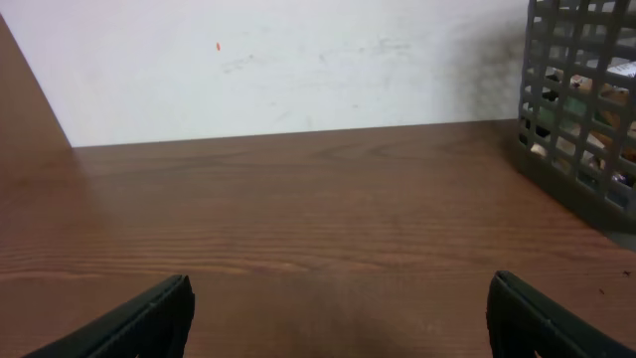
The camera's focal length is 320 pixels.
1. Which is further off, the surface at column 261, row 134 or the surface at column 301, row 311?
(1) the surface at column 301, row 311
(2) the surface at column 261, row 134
(2) the surface at column 261, row 134
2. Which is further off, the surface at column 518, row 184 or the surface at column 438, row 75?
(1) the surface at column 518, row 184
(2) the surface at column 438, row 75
(2) the surface at column 438, row 75
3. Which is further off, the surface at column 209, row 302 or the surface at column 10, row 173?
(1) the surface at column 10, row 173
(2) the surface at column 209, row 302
(1) the surface at column 10, row 173
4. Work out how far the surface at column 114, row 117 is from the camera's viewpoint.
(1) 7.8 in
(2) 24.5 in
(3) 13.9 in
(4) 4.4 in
(2) 24.5 in
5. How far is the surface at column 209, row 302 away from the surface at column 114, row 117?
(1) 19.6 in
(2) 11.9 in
(1) 19.6 in
